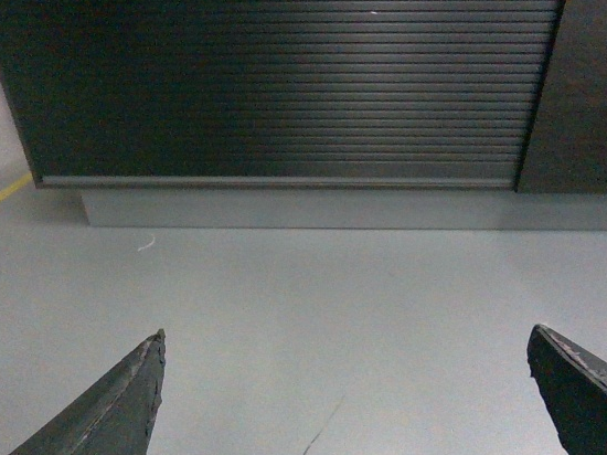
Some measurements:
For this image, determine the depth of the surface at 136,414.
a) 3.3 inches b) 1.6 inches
a
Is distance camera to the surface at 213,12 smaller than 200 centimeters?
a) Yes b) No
a
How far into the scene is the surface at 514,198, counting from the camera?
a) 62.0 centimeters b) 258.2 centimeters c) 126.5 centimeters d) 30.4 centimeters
c
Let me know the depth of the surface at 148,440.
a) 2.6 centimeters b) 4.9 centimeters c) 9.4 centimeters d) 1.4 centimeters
c
